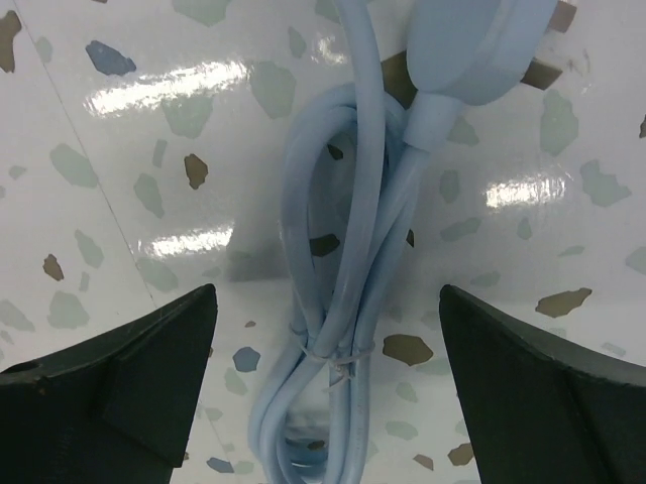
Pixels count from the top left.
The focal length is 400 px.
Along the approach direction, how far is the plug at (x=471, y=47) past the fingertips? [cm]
0.7 cm
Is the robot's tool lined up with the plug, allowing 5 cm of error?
no
